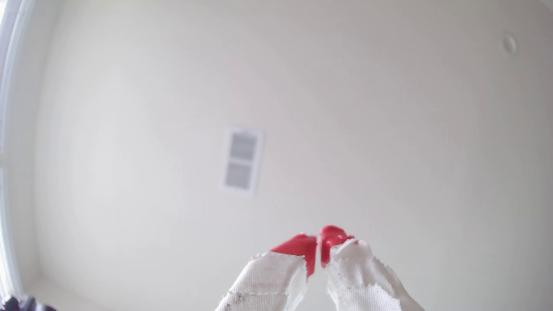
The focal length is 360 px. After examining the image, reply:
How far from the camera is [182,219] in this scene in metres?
1.194

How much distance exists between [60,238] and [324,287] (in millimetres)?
1164

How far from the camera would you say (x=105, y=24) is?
1.120 meters

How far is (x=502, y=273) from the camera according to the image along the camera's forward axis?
1.159 m

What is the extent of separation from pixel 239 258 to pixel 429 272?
69.5 centimetres

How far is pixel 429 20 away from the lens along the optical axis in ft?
3.497

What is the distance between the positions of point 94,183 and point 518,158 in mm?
1649

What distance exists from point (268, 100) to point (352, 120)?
27.7 cm

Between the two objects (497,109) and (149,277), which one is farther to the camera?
(149,277)

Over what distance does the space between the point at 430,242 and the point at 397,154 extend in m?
0.351

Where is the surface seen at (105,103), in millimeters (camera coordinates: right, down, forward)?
(-695, -225, 1157)

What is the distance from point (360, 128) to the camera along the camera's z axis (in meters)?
1.126

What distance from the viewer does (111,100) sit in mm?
1154

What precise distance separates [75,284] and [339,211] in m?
1.243

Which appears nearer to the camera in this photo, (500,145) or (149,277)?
(500,145)

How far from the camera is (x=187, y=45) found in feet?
3.679

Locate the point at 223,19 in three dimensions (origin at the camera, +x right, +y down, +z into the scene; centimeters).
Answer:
(-22.9, -49.0, 110.4)

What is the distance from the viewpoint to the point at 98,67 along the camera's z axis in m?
1.141

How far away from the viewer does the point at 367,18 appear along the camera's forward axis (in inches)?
42.52

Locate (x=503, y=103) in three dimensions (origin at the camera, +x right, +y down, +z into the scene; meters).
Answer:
(0.792, -0.221, 1.081)

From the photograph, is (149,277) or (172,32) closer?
(172,32)
